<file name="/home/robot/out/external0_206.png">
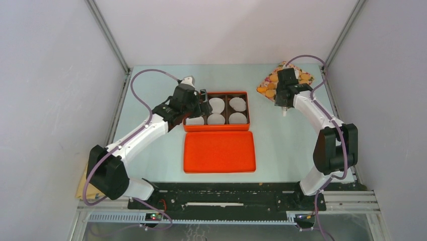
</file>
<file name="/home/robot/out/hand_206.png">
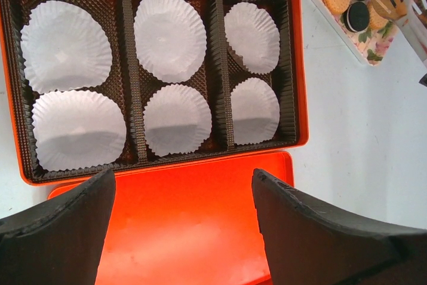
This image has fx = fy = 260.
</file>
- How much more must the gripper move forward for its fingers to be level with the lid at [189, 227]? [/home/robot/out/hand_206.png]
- Roughly 0.047 m ahead of the tips.
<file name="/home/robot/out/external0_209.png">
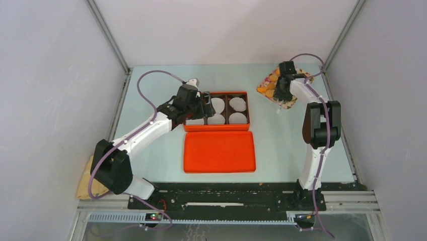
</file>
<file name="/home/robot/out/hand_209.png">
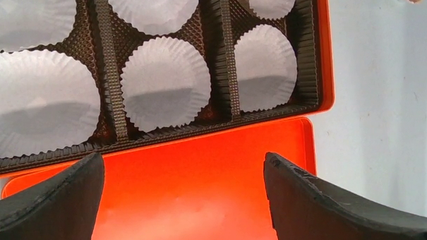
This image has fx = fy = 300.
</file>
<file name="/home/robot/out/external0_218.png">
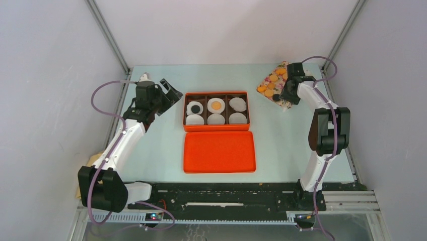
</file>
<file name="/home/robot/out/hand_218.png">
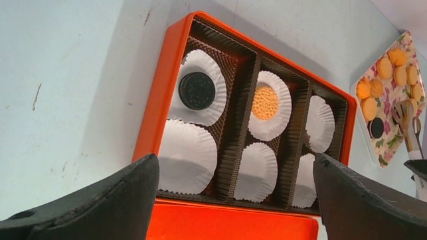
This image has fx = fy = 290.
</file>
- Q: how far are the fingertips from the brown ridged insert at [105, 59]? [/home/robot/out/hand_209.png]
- I'd put it at 0.119 m.
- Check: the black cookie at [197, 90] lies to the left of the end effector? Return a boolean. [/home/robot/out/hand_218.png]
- true
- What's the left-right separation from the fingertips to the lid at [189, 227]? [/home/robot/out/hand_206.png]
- Estimate: 0.006 m right.
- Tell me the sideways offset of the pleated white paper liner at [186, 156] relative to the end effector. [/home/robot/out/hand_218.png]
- My estimate is 0.060 m left.
